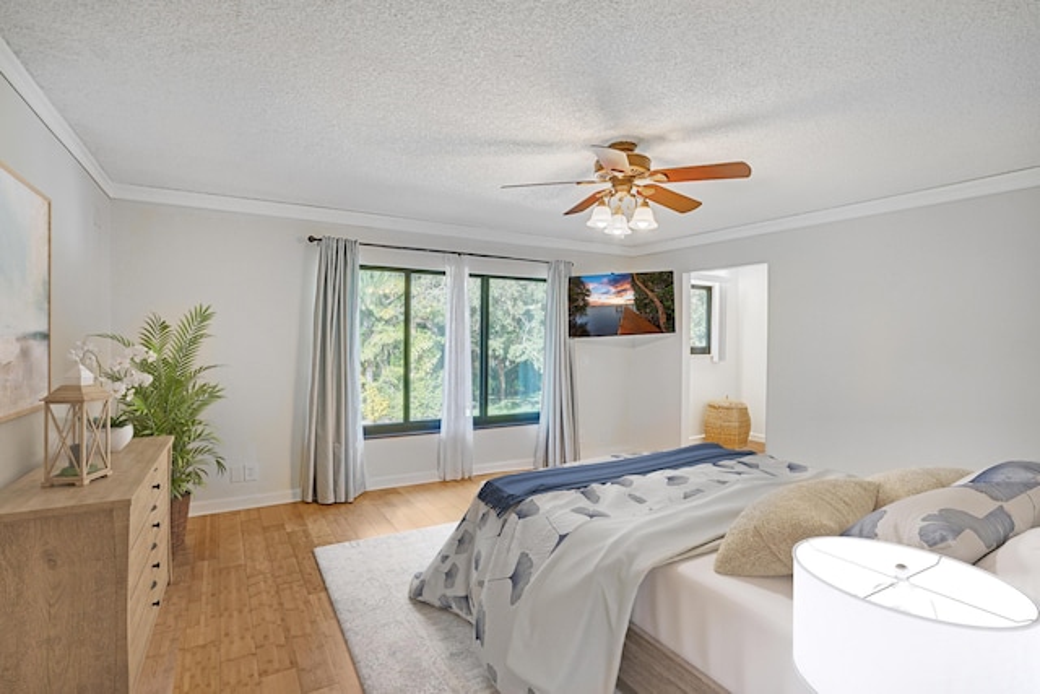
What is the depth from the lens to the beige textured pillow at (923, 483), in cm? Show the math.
Edge pixels: (873, 502), (969, 471)
Physical size parallel to the image plane ≈ 37.5 cm
Size in pixels = sqrt((969 - 873)^2 + (502 - 471)^2) = 101 px
Focal length ≈ 540 px
Distance = focal length * physical size / size in pixels = 540 * 37.5 / 101 = 200.5 cm
